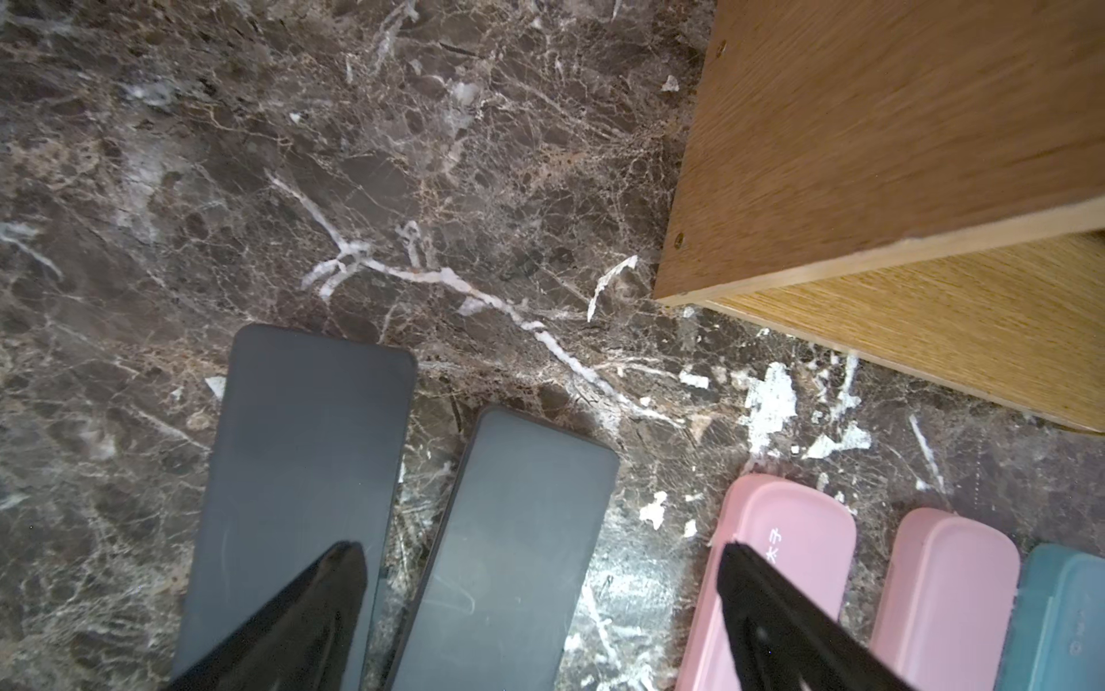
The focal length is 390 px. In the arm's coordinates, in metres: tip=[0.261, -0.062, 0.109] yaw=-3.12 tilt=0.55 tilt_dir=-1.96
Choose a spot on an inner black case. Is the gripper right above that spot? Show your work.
Inner black case: pixel (514, 527)
Where the gripper would land: (501, 476)
Error right in the image ≈ 0.006 m
Error up in the image ≈ -0.021 m
Image right, in the arm's axes = (cos(yaw), sin(yaw)) = (cos(-3.12), sin(-3.12)) = (-1.000, -0.022)
Image up, in the arm's axes = (-sin(yaw), cos(yaw)) = (0.022, -1.000)
Move = error right · image right + error up · image up = 0.006 · (-1.000, -0.022) + (-0.021) · (0.022, -1.000) = (-0.006, 0.021) m
Goal = tip + move = (0.261, -0.062) + (-0.006, 0.021) = (0.255, -0.041) m
Distance to move = √((-0.006)² + 0.021²) = 0.022 m
Lined up (within 0.02 m)? 0.022 ≥ 0.02, so no
